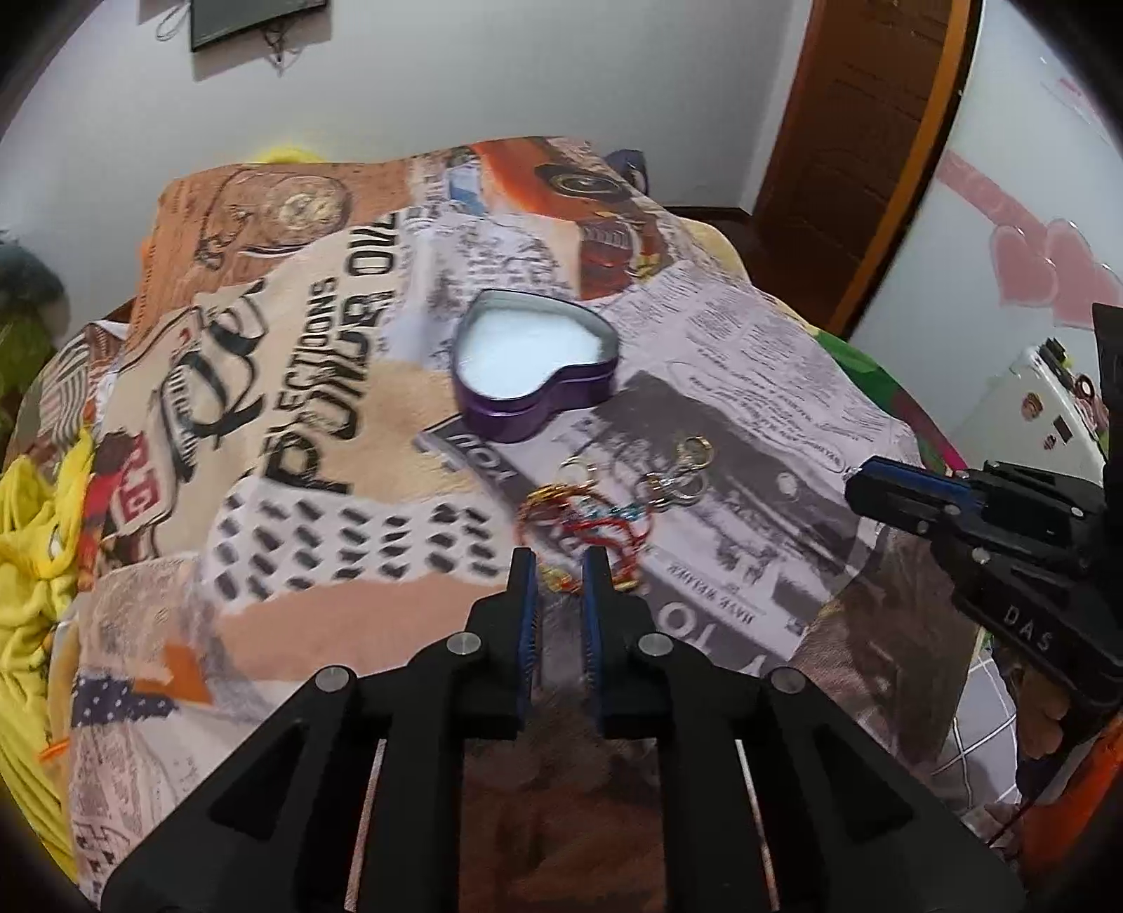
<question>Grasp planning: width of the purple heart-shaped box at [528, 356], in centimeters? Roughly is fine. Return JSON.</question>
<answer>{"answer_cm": 10}</answer>
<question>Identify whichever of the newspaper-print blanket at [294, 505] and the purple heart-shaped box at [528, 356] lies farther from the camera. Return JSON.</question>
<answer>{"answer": "purple heart-shaped box"}</answer>
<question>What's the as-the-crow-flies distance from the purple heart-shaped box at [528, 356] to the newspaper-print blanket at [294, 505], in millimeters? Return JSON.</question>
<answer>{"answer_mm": 148}</answer>
